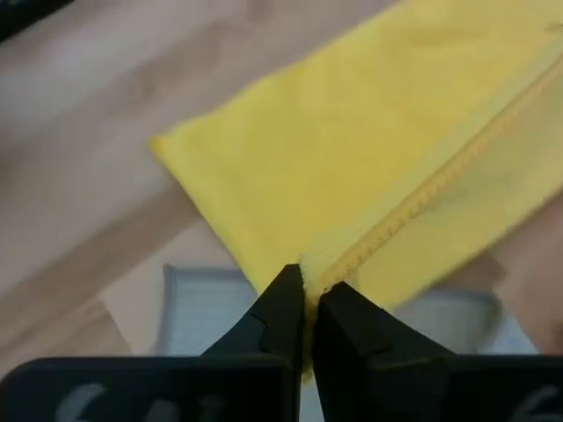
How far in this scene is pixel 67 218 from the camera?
0.230 metres

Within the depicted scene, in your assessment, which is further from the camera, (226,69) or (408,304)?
(226,69)

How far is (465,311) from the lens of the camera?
0.194 m

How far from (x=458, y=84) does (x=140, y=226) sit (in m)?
0.217

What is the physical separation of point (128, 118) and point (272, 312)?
0.731 ft

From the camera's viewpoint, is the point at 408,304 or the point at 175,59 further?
the point at 175,59

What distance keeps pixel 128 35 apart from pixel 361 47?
0.173 metres

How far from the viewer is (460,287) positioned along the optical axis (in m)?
0.201

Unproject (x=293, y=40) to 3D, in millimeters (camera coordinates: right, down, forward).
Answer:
(8, -120, 269)

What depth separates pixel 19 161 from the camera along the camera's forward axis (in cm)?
24.7

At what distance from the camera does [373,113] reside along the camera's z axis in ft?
0.789

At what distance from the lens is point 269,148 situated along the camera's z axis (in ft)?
0.774

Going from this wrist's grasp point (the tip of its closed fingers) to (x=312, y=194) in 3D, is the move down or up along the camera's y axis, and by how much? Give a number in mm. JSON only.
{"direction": "up", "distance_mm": 30}

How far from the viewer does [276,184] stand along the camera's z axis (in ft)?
0.743

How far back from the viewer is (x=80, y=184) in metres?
0.238

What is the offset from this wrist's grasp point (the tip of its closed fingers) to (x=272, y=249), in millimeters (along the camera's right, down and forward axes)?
(-11, 1, 102)

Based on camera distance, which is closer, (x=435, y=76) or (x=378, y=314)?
(x=378, y=314)

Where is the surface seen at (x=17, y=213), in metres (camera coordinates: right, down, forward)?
(-0.169, 0.002, 0.233)

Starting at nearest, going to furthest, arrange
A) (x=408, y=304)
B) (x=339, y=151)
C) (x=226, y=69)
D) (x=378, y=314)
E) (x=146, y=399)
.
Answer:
(x=146, y=399) < (x=378, y=314) < (x=408, y=304) < (x=339, y=151) < (x=226, y=69)

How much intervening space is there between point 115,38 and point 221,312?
8.74 inches

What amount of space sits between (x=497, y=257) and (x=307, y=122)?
13.2 centimetres

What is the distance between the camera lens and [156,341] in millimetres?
200

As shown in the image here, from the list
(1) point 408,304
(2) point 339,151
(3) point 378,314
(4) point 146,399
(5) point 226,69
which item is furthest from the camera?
(5) point 226,69

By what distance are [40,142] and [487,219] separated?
0.284m

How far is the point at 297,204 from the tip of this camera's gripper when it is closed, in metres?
0.114

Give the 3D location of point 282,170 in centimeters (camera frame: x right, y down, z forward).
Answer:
(0.0, -2.4, 23.0)

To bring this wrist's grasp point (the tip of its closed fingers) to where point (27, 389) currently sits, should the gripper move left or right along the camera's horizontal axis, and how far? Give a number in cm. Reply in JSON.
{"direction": "left", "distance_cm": 3.0}
